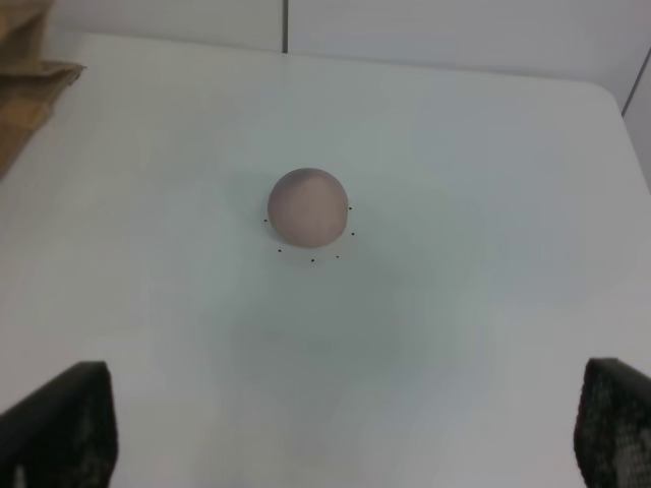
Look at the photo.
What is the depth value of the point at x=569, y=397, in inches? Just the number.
17.1

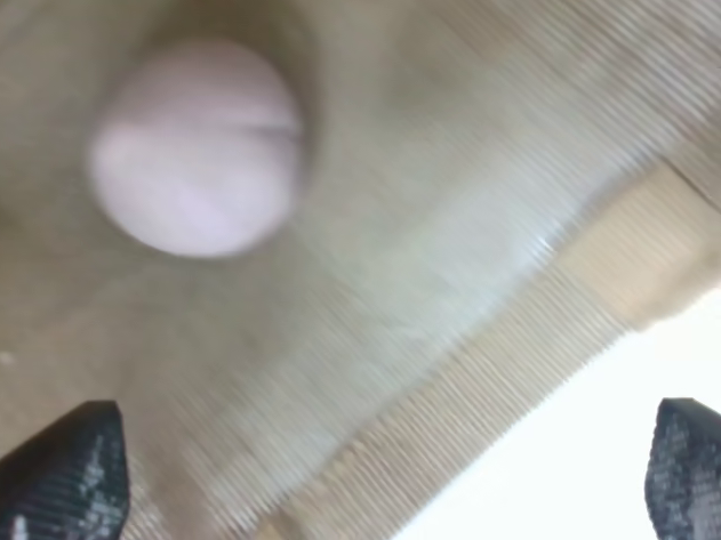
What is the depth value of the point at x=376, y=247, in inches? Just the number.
10.2

